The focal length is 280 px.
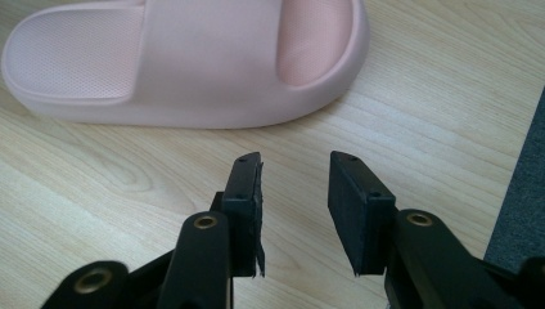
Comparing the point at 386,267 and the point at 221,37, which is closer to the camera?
the point at 386,267

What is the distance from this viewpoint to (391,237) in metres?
0.074

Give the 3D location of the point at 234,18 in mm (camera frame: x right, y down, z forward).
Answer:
(-20, -73, 150)

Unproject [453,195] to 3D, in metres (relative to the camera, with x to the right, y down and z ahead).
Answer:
(0.122, 0.027, 0.187)

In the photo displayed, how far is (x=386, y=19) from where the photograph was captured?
218 mm

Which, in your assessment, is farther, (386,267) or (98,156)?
(98,156)

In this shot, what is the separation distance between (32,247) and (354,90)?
255 mm

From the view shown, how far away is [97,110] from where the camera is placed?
0.621 feet

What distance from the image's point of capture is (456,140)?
0.195m

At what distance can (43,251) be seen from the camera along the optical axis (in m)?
0.193

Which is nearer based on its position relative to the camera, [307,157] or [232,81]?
[232,81]

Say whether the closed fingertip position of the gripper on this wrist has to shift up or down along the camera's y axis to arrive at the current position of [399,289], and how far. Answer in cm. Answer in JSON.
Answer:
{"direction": "down", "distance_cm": 2.7}

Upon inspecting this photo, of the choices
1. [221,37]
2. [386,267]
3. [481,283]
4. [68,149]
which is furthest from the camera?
[68,149]

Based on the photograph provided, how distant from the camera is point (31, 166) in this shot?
208 mm

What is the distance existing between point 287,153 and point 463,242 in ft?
0.423

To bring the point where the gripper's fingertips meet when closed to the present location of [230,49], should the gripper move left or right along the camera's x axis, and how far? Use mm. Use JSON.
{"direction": "left", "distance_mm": 32}

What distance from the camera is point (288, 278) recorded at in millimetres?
181

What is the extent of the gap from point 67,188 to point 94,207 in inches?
1.04

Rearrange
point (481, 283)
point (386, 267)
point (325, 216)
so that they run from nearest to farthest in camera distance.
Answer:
1. point (481, 283)
2. point (386, 267)
3. point (325, 216)

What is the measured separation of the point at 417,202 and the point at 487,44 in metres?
0.134

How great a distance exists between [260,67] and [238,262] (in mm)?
114

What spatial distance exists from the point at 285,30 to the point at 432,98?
4.60 inches

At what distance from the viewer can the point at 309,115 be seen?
205mm

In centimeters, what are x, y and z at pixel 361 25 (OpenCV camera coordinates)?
(5.6, -8.1, 17.4)

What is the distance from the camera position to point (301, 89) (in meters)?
0.172

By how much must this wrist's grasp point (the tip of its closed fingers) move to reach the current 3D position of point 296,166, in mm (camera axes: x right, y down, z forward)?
(8, 2, 85)

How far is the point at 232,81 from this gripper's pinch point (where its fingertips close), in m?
0.076
